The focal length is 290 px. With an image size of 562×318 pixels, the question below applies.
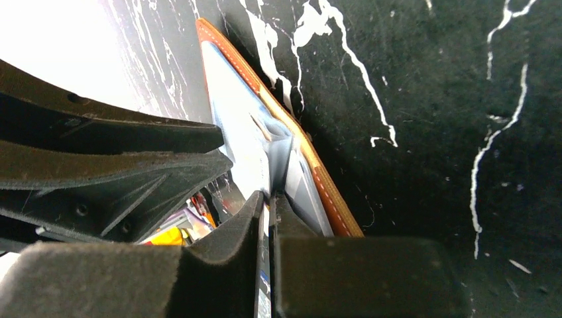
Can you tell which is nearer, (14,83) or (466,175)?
(466,175)

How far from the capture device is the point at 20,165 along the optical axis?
112 millimetres

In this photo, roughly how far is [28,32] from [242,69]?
0.605 metres

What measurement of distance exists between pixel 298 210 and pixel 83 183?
3.74 inches

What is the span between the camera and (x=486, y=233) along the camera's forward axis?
75mm

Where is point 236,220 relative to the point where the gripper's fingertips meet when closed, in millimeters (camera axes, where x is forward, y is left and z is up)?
(-51, 8, -3)

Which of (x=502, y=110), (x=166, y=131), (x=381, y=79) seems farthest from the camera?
(x=166, y=131)

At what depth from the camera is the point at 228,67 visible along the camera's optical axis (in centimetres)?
13.7

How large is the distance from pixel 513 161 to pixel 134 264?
0.075 meters

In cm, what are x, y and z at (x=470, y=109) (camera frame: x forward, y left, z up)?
(6.5, -4.3, 1.2)

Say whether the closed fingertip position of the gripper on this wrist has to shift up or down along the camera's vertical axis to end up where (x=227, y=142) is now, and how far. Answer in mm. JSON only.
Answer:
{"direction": "up", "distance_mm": 29}

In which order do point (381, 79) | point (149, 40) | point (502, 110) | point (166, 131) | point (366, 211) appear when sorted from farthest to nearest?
point (149, 40), point (166, 131), point (366, 211), point (381, 79), point (502, 110)

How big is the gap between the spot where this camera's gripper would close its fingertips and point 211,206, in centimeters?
26.6

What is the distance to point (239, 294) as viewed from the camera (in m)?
0.076

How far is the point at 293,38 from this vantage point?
103mm

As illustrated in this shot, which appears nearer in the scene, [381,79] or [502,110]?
[502,110]

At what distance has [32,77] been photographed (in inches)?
5.51

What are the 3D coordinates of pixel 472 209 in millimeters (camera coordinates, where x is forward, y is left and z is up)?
(76, -51, -13)

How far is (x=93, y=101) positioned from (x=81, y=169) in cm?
4.9

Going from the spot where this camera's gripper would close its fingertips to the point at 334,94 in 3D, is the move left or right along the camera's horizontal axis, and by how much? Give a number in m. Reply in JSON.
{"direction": "right", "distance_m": 0.026}

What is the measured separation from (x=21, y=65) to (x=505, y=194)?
730 mm

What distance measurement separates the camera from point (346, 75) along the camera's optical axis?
0.091m

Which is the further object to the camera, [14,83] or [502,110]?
[14,83]

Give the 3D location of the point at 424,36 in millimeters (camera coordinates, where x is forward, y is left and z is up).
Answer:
(66, -33, 29)

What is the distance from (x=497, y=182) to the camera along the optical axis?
0.067m

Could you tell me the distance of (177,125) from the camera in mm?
169

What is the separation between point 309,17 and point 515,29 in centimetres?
5.7
